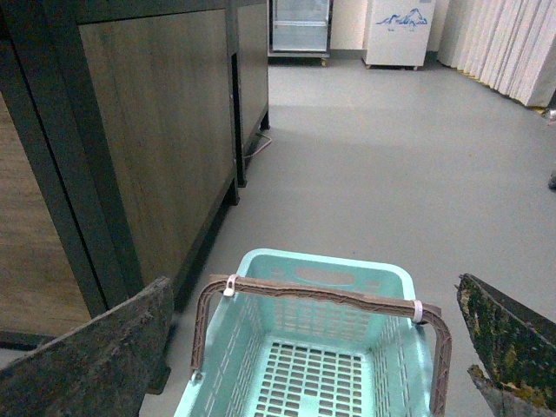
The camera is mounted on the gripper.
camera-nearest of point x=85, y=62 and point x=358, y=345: point x=85, y=62
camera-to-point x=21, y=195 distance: 42.2 cm
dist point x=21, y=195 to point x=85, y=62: 19.1 cm
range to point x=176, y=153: 61.5 cm
